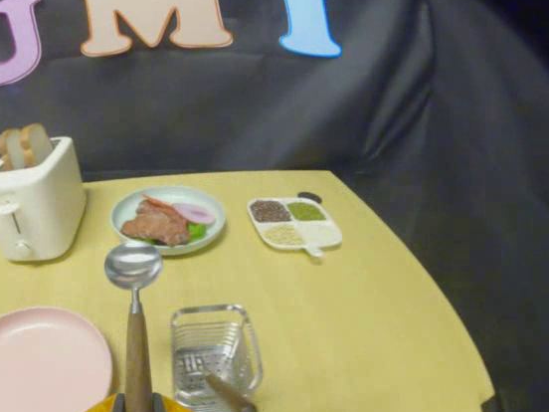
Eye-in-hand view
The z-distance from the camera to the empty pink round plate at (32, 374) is 238 millimetres.
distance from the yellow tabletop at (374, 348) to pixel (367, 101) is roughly 742 millimetres
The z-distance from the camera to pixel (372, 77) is 834 millimetres.
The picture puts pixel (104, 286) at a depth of 401 millimetres.
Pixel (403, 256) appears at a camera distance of 611 millimetres.
